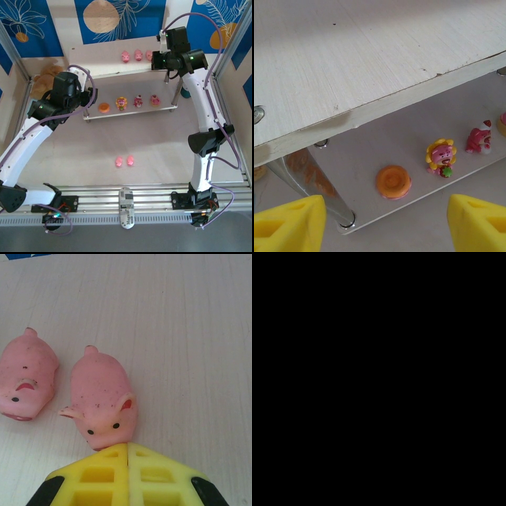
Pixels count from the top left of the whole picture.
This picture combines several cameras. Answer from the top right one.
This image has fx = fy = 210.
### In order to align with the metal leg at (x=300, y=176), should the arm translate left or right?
Should be left.

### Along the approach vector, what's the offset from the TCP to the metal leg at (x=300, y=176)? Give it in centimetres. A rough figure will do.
6 cm ahead.

